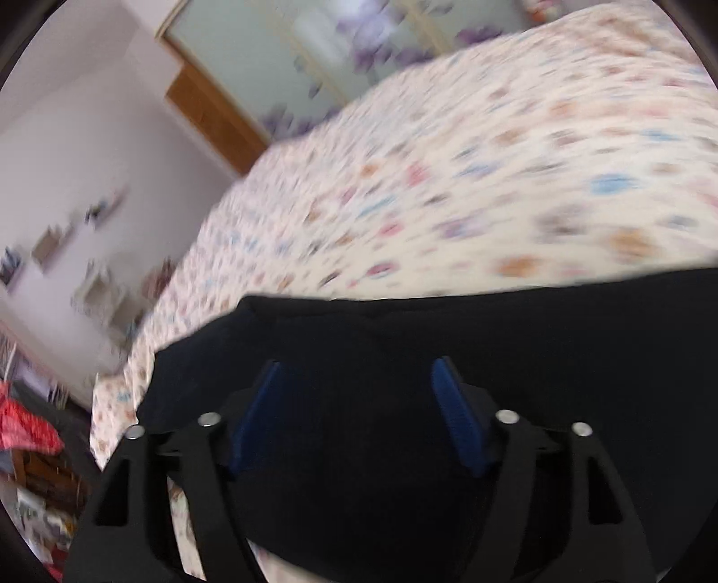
[INFO] viewer distance to pixel (x=280, y=485): 0.150 metres
[INFO] nearer the camera, pixel (x=206, y=105) or pixel (x=440, y=475): Pixel (x=440, y=475)
[INFO] pixel (x=404, y=338)/pixel (x=291, y=317) farther from lens: Pixel (x=291, y=317)
[INFO] viewer distance to pixel (x=427, y=312): 0.189 metres
